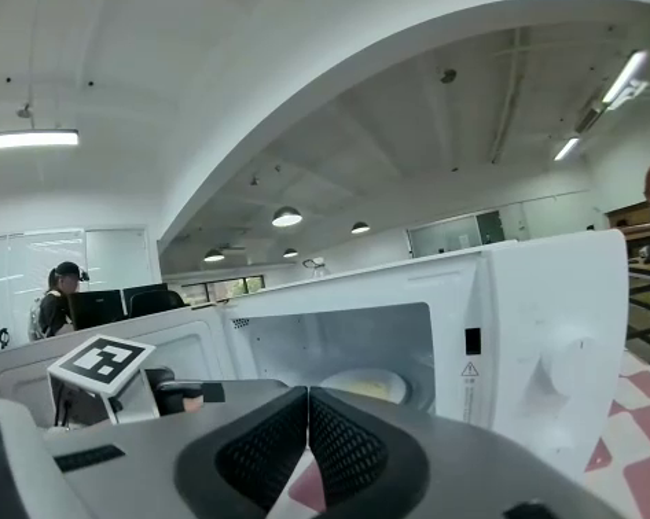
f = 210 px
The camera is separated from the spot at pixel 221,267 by 5097 mm.
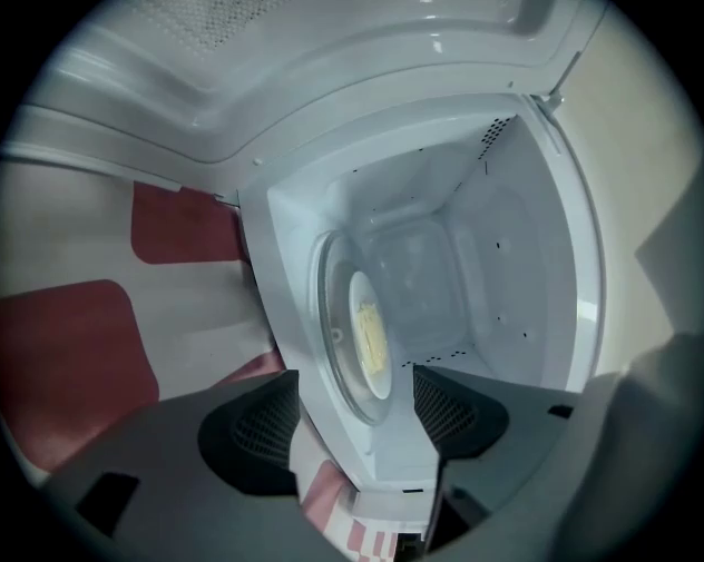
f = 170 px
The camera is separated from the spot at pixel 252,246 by 107 mm.
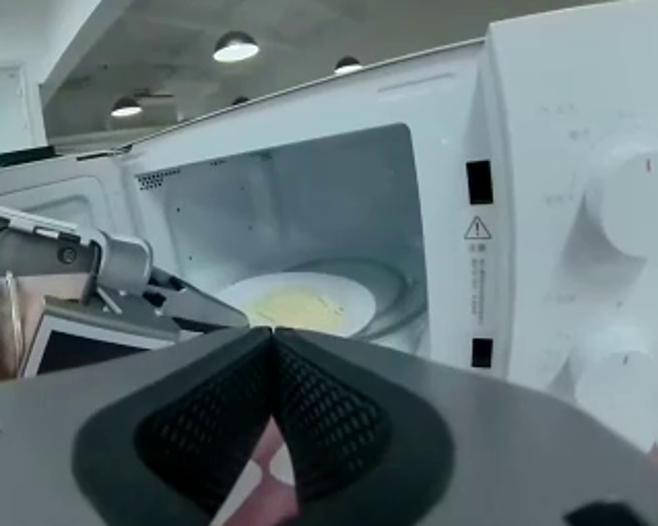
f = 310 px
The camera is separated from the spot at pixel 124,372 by 73 mm.
